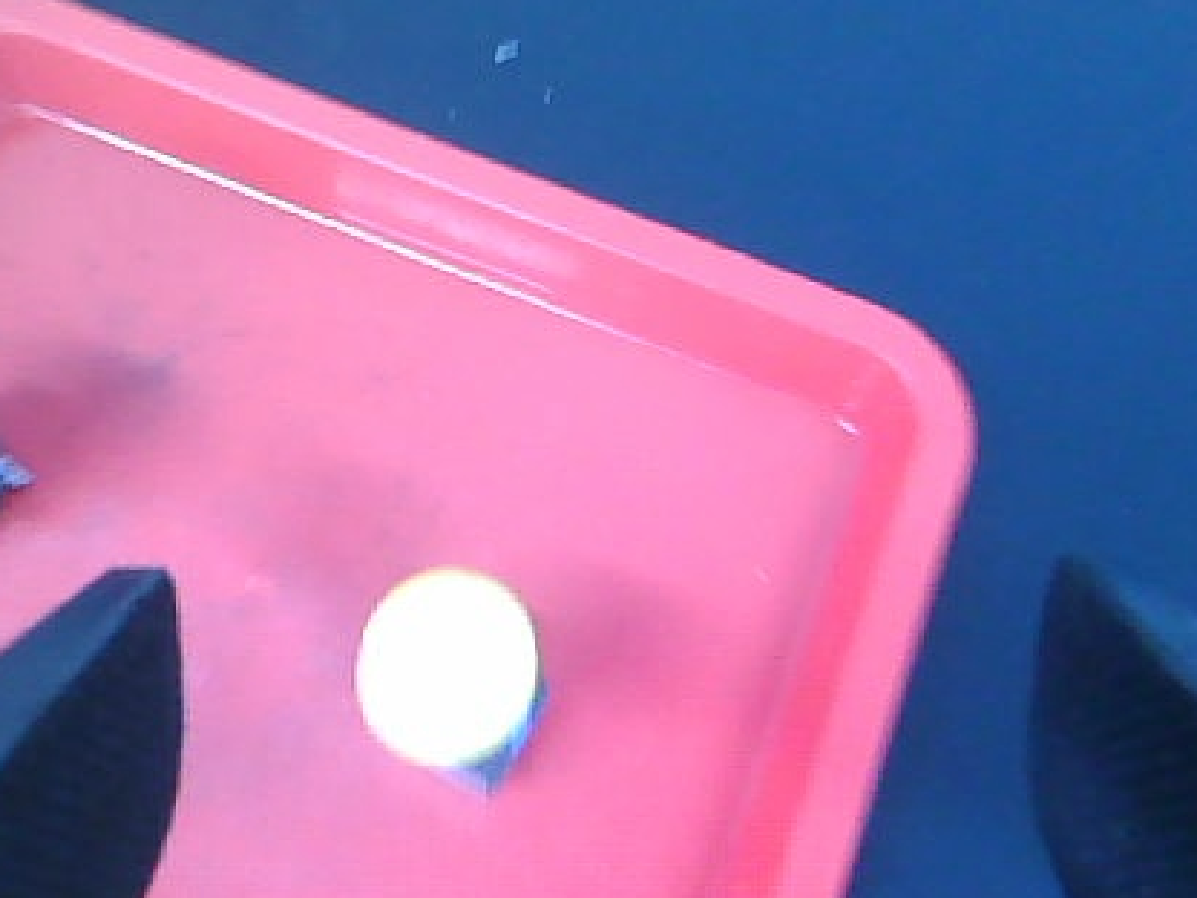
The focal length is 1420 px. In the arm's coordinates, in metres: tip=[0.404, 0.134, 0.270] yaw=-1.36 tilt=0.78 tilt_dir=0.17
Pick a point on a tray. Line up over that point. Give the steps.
Tray: pixel (303, 355)
Where the gripper would land: (549, 843)
Gap right in the picture ≈ -0.075 m
Gap up in the picture ≈ 0.135 m
Picture right, in the arm's axes = (cos(yaw), sin(yaw)) = (cos(-1.36), sin(-1.36)) = (0.209, -0.978)
Picture up, in the arm's axes = (-sin(yaw), cos(yaw)) = (0.978, 0.209)
Move = gap right · picture right + gap up · picture up = -0.075 · (0.209, -0.978) + 0.135 · (0.978, 0.209) = (0.116, 0.102) m
New position = tip + move = (0.404, 0.134) + (0.116, 0.102) = (0.520, 0.236) m
Distance to move = √(0.116² + 0.102²) = 0.154 m
Lined up already (within 0.02 m)? 0.154 ≥ 0.02, so no
